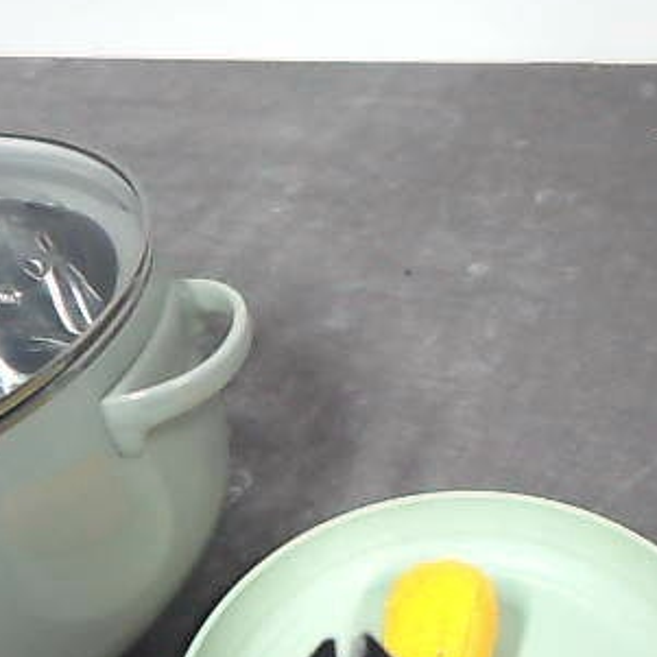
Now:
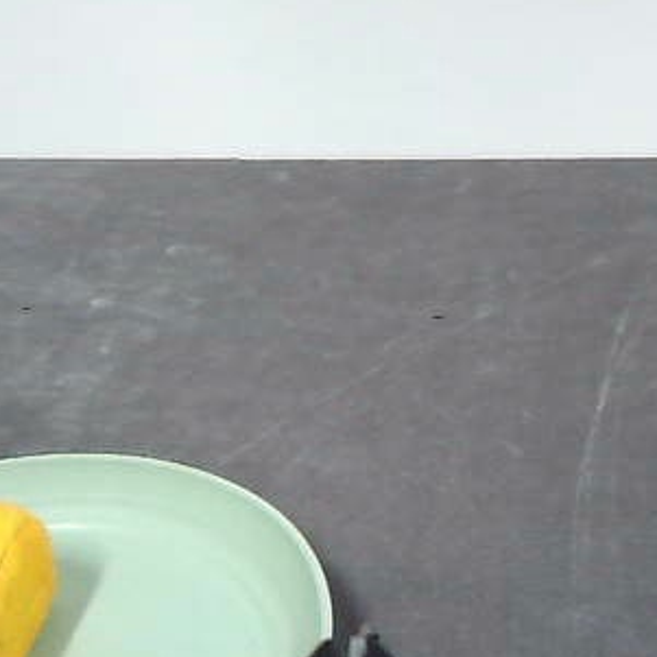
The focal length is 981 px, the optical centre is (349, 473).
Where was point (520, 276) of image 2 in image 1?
out of view
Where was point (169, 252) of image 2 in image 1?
[538, 201]
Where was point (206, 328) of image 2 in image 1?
[588, 310]
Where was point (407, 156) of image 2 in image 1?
out of view
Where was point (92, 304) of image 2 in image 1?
[471, 270]
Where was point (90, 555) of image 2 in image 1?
[516, 593]
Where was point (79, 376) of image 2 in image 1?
[471, 366]
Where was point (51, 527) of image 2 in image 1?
[479, 559]
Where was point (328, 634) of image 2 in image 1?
out of view
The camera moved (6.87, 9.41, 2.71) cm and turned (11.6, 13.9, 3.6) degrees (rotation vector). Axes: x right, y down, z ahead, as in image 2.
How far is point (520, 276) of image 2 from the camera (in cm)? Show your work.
Same point in image 1: out of view, so can't triangulate
Depth by eye ≈ 55.3 cm
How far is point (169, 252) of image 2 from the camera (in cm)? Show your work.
Same point in image 1: (538, 201)
Lens distortion: small
Without the rotation = (538, 201) rotated by (-11.6, -13.9, -3.6) degrees = (284, 406)
Shift in y = 406 - 252 = 154 px
Pixels from centre = 406 - 473 = -67 px
Depth = (focal length * move down - pixels from centre * move ahead) / shift = (981 * 9.41 - (-67) * 2.71) / 154 = (9231.21 - (-181.57)) / 154 = 9412.78 / 154 = 61.1 cm
